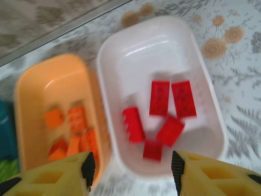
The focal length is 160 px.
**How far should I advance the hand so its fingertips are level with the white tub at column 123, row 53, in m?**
roughly 0.249 m

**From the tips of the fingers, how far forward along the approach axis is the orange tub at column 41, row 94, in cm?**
roughly 25.7 cm

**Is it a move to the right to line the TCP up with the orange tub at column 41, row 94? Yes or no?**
no

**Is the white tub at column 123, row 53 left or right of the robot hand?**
left

